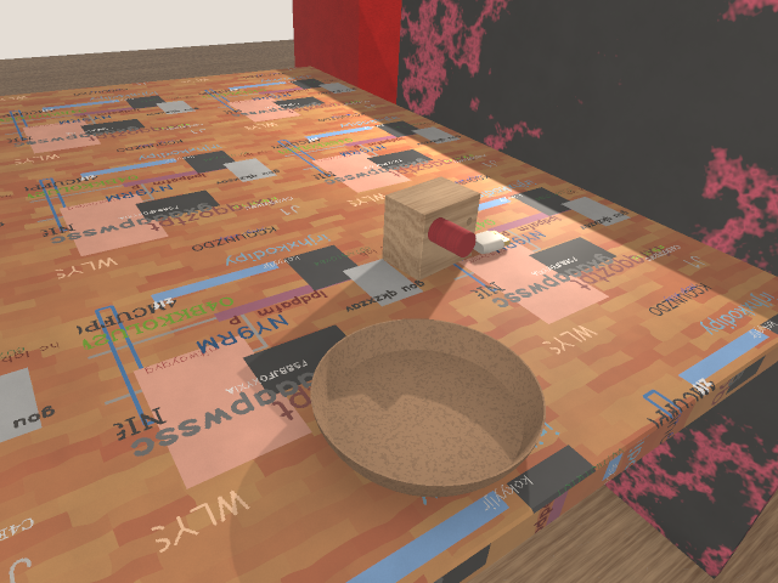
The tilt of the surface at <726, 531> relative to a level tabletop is 90 deg.
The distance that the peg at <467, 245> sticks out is 1.4 inches.
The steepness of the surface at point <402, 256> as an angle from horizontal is 90 deg.
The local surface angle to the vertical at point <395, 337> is 25 deg.
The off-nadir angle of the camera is 56 deg.
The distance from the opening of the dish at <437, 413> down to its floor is 0.8 inches.
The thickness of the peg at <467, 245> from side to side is 0.9 inches.
